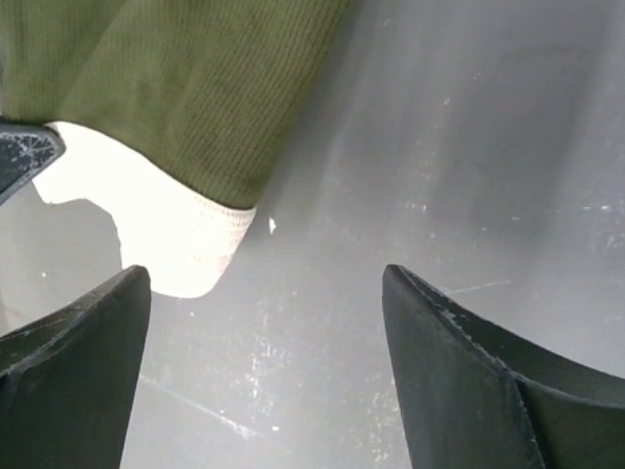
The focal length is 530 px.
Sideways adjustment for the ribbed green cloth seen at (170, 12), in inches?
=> Around 1.2 inches to the left.
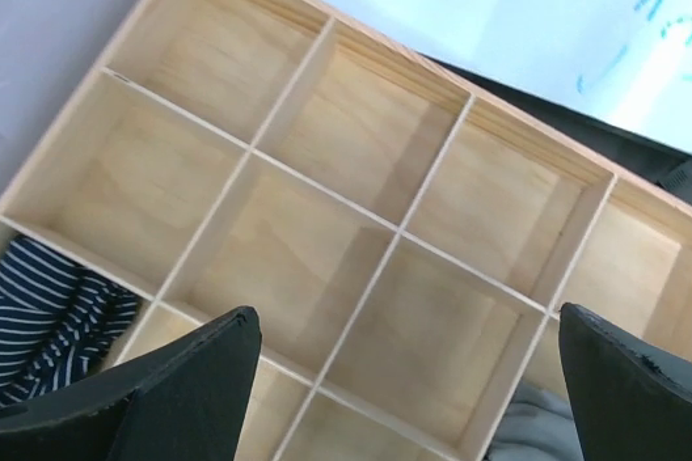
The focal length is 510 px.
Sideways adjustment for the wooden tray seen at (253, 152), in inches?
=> Around 3.9 inches to the left.
